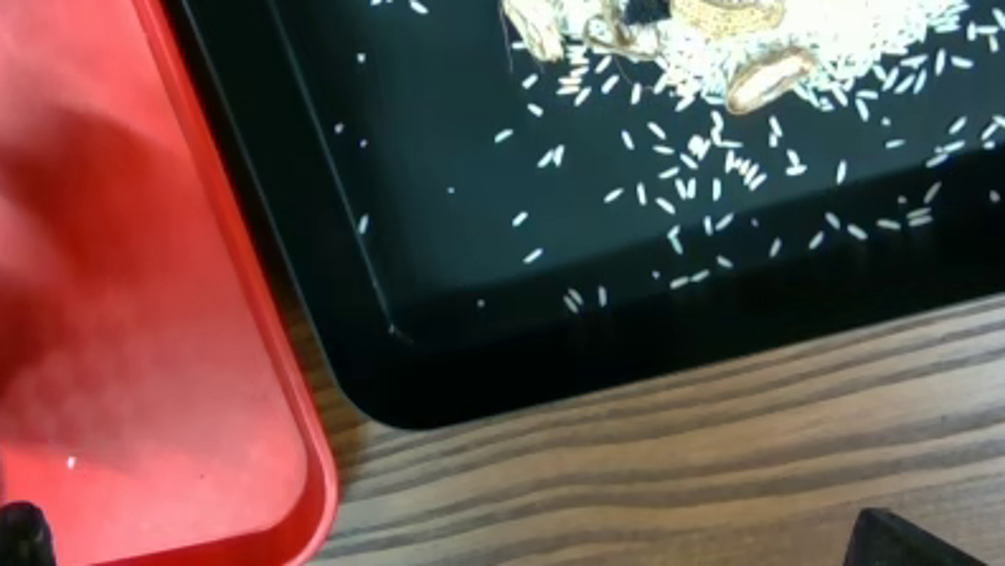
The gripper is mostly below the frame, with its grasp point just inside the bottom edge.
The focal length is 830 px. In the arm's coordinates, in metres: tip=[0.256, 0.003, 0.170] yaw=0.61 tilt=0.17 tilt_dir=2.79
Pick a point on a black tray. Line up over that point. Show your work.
Black tray: at (458, 343)
Spot straight below the gripper: (503, 196)
Offset right in the picture ≈ -0.014 m
Offset up in the picture ≈ -0.053 m
Picture right, in the arm's axes = (cos(yaw), sin(yaw)) = (cos(0.61), sin(0.61)) = (0.820, 0.573)
Picture up, in the arm's axes = (-sin(yaw), cos(yaw)) = (-0.573, 0.820)
Move = offset right × picture right + offset up × picture up = -0.014 × (0.820, 0.573) + (-0.053) × (-0.573, 0.820) = (0.019, -0.051) m
New position = tip + move = (0.256, 0.003) + (0.019, -0.051) = (0.275, -0.048) m
Distance to move = √(0.019² + (-0.051)²) = 0.054 m
Lined up already (within 0.02 m)? 0.054 ≥ 0.02, so no
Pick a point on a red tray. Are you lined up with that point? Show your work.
Red tray: at (11, 95)
Spot straight below the gripper: (503, 196)
Offset right in the picture ≈ -0.165 m
Offset up in the picture ≈ 0.029 m
Picture right, in the arm's axes = (cos(yaw), sin(yaw)) = (cos(0.61), sin(0.61)) = (0.820, 0.573)
Picture up, in the arm's axes = (-sin(yaw), cos(yaw)) = (-0.573, 0.820)
Move = offset right × picture right + offset up × picture up = -0.165 × (0.820, 0.573) + 0.029 × (-0.573, 0.820) = (-0.152, -0.071) m
New position = tip + move = (0.256, 0.003) + (-0.152, -0.071) = (0.104, -0.068) m
Distance to move = √((-0.152)² + (-0.071)²) = 0.168 m
Lined up (within 0.02 m)? 0.168 ≥ 0.02, so no
